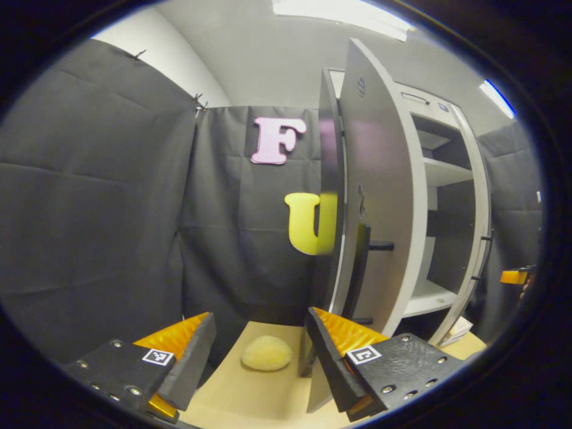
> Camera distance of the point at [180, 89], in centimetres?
Around 76.7 cm.
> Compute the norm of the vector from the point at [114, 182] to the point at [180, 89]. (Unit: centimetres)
Around 78.3 cm.
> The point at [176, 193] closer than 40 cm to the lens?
No.
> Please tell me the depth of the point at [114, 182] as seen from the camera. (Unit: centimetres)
Around 46.6 cm.
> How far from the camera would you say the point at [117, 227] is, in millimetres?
Around 481 mm.
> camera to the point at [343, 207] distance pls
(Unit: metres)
Around 0.392 m.
